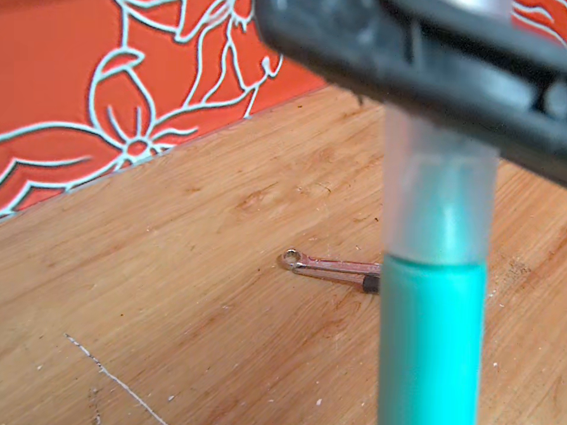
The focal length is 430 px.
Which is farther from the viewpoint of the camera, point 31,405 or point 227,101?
point 227,101

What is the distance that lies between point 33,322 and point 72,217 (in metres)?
0.133

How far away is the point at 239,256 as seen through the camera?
45.8cm

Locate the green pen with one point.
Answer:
(426,405)

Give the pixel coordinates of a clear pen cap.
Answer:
(439, 194)

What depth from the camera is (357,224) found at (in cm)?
46.7

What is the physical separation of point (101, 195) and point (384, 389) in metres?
0.548

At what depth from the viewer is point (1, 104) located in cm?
54.4

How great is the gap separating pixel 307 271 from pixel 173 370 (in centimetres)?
13.7

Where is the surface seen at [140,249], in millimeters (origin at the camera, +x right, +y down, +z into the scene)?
(-133, 37, 486)

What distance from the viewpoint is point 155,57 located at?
1.984 feet

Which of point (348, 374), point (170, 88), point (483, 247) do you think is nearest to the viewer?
point (483, 247)

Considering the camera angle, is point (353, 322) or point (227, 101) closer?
point (353, 322)

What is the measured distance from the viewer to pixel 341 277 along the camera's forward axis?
0.414m

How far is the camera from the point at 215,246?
1.555 ft

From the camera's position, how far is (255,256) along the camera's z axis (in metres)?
0.455

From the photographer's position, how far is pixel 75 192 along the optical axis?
0.576 m

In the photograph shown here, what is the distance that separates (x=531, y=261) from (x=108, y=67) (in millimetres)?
519

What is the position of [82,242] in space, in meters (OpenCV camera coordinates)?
(-0.190, 0.030, 0.507)
